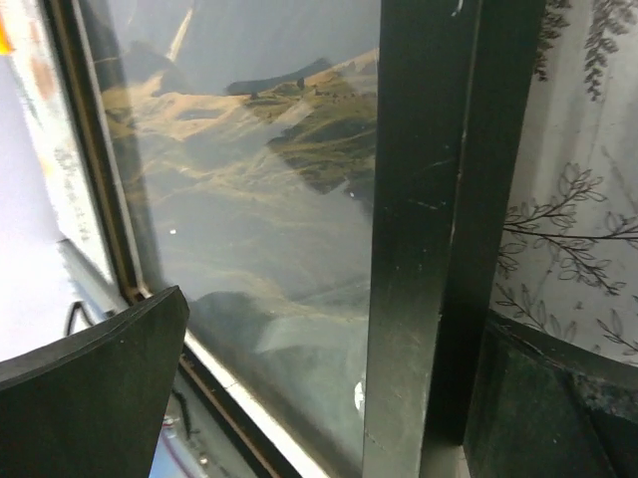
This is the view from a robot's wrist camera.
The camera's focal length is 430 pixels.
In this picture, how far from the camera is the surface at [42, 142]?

Roughly 54.0 centimetres from the viewpoint.

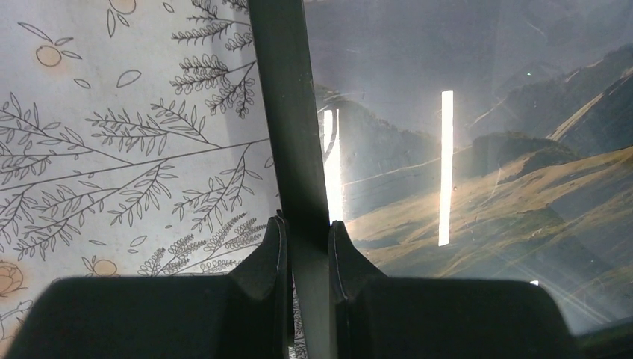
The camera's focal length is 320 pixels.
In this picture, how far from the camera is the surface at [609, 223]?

Roughly 20.5 centimetres from the viewpoint.

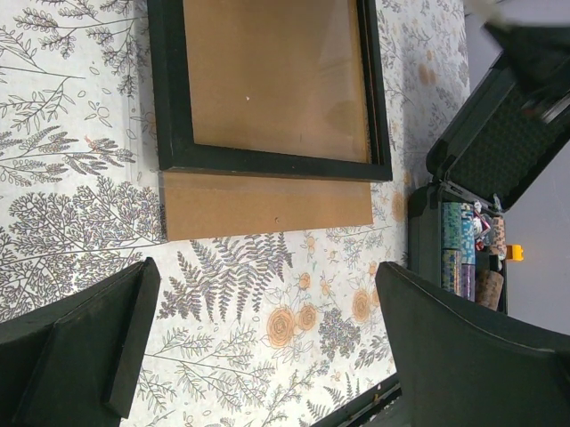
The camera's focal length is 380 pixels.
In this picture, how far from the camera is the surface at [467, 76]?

Roughly 85.0 centimetres from the viewpoint.

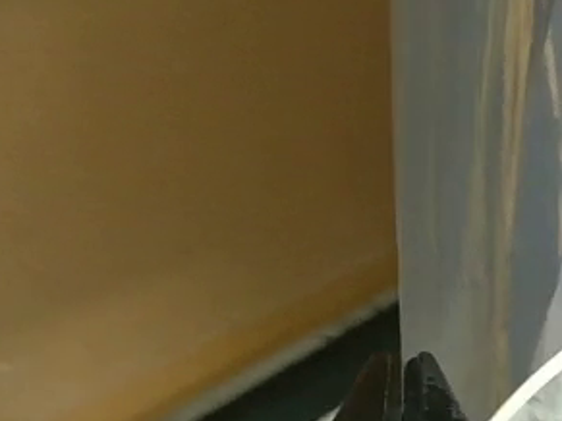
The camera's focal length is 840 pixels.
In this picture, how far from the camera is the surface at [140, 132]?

Roughly 25.0 centimetres from the viewpoint.

